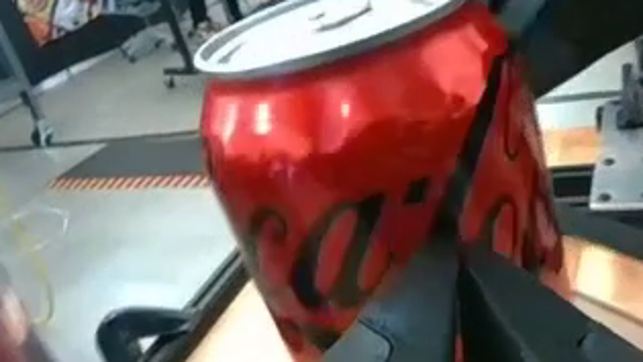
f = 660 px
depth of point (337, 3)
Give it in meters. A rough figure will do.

From the viewpoint of this photo, point (337, 3) is 0.13 m away.

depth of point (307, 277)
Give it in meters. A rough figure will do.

From the viewpoint of this photo, point (307, 277) is 0.12 m away.

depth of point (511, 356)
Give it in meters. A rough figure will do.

From the viewpoint of this photo, point (511, 356) is 0.07 m away.

